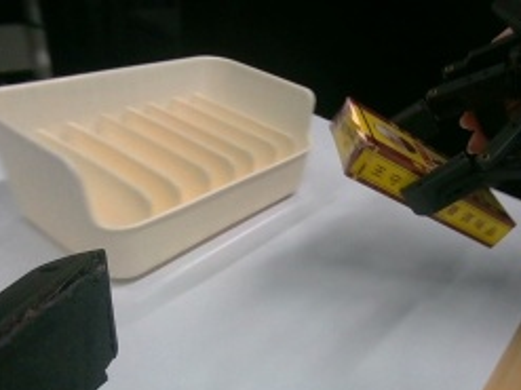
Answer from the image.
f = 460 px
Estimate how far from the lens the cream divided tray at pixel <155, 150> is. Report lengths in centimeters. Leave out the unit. 34.7
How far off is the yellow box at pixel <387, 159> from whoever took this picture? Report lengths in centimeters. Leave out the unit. 24.7
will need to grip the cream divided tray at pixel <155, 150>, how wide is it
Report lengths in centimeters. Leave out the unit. 24.1
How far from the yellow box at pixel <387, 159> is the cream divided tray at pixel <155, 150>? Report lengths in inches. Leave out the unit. 7.4
